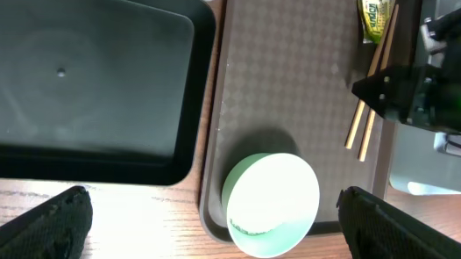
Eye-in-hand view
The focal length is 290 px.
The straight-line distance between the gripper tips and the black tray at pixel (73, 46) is 24 cm.
